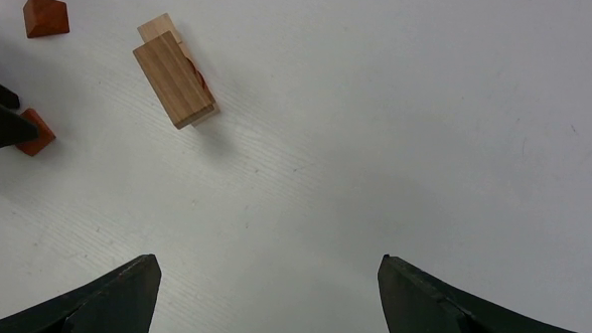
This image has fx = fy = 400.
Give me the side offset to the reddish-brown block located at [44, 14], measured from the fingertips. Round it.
20 centimeters left

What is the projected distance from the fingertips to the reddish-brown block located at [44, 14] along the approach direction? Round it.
28 centimeters

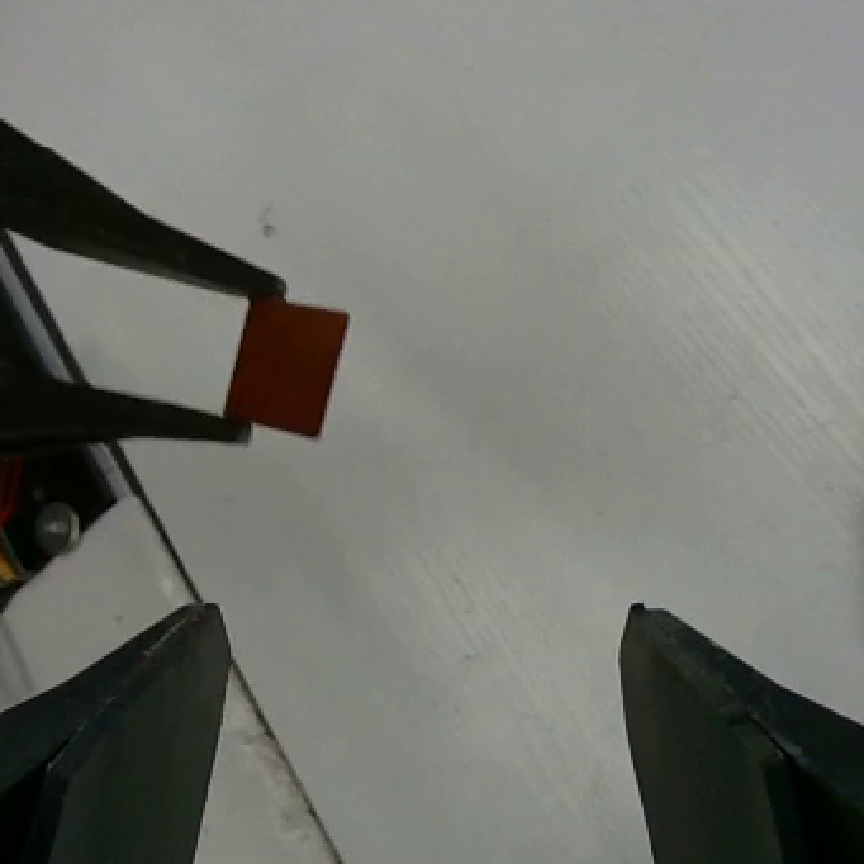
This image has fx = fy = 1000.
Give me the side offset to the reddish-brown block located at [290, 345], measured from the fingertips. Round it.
3 centimeters left

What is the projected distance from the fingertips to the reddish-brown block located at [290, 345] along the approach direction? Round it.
10 centimeters

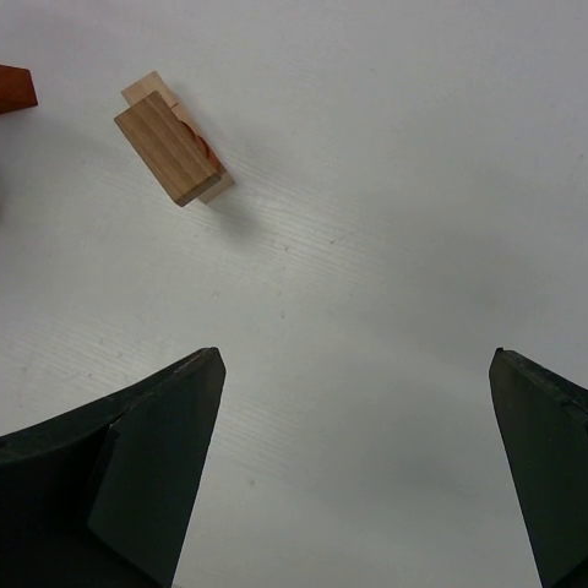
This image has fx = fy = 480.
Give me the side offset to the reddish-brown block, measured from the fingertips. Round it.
26 centimeters left

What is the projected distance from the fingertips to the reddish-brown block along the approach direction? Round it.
26 centimeters

